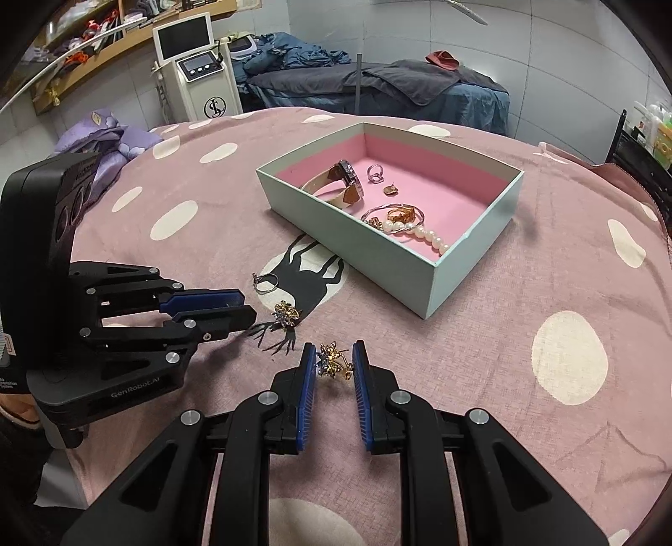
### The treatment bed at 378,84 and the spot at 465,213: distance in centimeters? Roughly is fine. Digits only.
73

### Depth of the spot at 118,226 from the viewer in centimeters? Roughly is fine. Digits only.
28

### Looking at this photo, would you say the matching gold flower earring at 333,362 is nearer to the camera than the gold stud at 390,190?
Yes.

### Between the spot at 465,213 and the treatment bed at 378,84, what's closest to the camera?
spot at 465,213

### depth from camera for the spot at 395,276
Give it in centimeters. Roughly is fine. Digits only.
15

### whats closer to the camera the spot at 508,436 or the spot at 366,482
spot at 508,436

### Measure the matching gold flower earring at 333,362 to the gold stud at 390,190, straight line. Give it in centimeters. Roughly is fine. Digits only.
18

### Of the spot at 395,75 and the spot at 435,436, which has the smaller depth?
spot at 435,436

